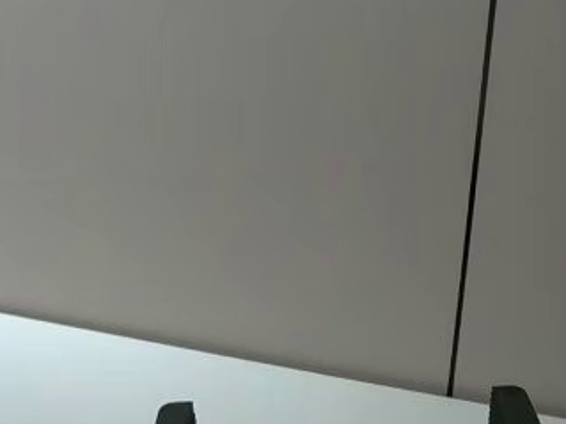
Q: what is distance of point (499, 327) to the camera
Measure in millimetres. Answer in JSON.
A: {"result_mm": 538}
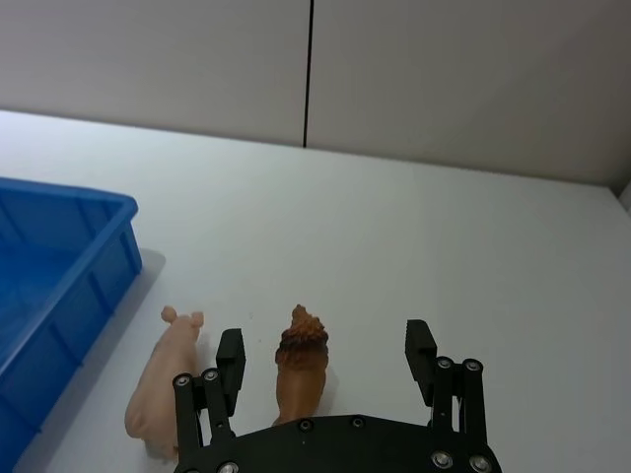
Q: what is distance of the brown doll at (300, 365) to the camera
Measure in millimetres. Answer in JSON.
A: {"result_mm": 238}
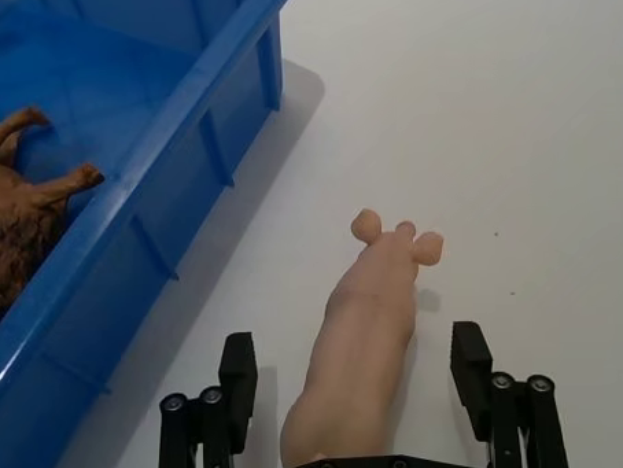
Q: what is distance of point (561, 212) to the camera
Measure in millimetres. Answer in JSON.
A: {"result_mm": 234}
